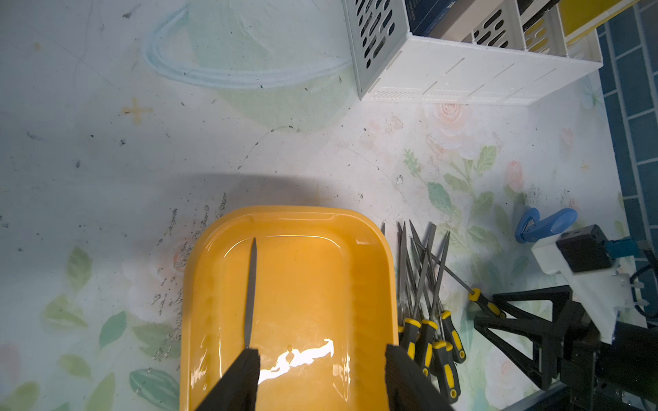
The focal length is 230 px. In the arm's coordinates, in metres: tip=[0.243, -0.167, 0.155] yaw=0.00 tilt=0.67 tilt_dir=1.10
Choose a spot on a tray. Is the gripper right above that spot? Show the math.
Tray: pixel (325, 327)
Spot straight below the gripper: (272, 291)
Offset right in the image ≈ 0.057 m
Offset up in the image ≈ -0.038 m
Image right, in the arm's axes = (cos(yaw), sin(yaw)) = (cos(0.00), sin(0.00)) = (1.000, 0.000)
Image up, in the arm's axes = (-sin(yaw), cos(yaw)) = (0.000, 1.000)
Move = offset right * image right + offset up * image up = 0.057 * (1.000, 0.000) + (-0.038) * (0.000, 1.000) = (0.057, -0.038) m
Target = tip + move = (0.243, -0.167) + (0.057, -0.038) = (0.300, -0.205) m
Distance to move = sqrt(0.057^2 + (-0.038)^2) = 0.069 m
Lined up (within 0.02 m)? 0.069 >= 0.02, so no
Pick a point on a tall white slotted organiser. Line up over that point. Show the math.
Tall white slotted organiser: pixel (508, 66)
Spot straight below the gripper: (272, 291)
Offset right in the image ≈ 0.258 m
Offset up in the image ≈ 0.240 m
Image right, in the arm's axes = (cos(yaw), sin(yaw)) = (cos(0.00), sin(0.00)) = (1.000, 0.000)
Image up, in the arm's axes = (-sin(yaw), cos(yaw)) = (0.000, 1.000)
Move = offset right * image right + offset up * image up = 0.258 * (1.000, 0.000) + 0.240 * (0.000, 1.000) = (0.258, 0.240) m
Target = tip + move = (0.243, -0.167) + (0.258, 0.240) = (0.501, 0.073) m
Distance to move = sqrt(0.258^2 + 0.240^2) = 0.352 m
Lined up before the move (within 0.02 m)? 0.352 >= 0.02, so no
